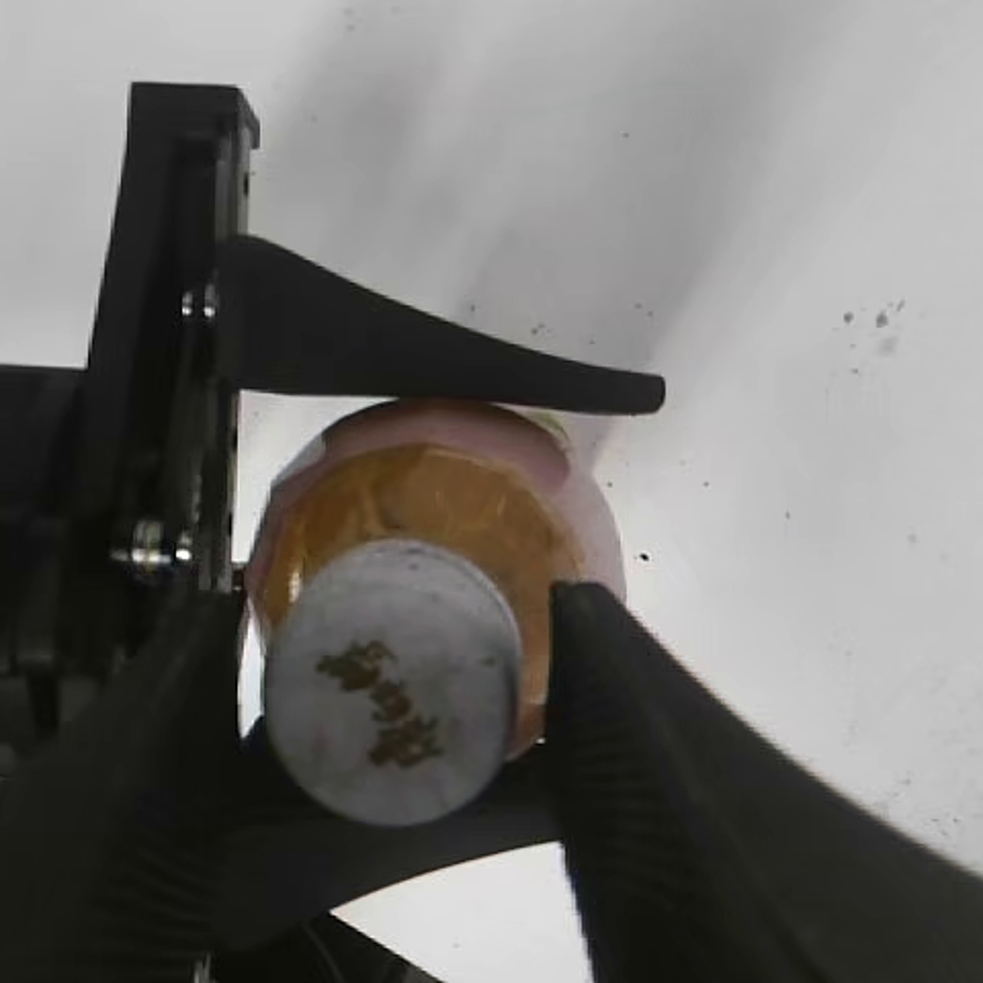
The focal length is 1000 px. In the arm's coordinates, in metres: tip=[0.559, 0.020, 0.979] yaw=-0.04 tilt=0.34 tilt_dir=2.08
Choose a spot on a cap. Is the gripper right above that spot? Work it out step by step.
Cap: pixel (390, 687)
Spot straight below the gripper: (394, 664)
Offset right in the picture ≈ 0.002 m
Offset up in the picture ≈ 0.003 m
Picture right, in the arm's axes = (cos(yaw), sin(yaw)) = (cos(-0.04), sin(-0.04)) = (0.999, -0.040)
Picture up, in the arm's axes = (-sin(yaw), cos(yaw)) = (0.040, 0.999)
Move = offset right × picture right + offset up × picture up = 0.002 × (0.999, -0.040) + 0.003 × (0.040, 0.999) = (0.002, 0.003) m
Target = tip + move = (0.559, 0.020) + (0.002, 0.003) = (0.561, 0.023) m
Distance to move = √(0.002² + 0.003²) = 0.004 m
Lined up (within 0.02 m)? 0.004 < 0.02, so yes
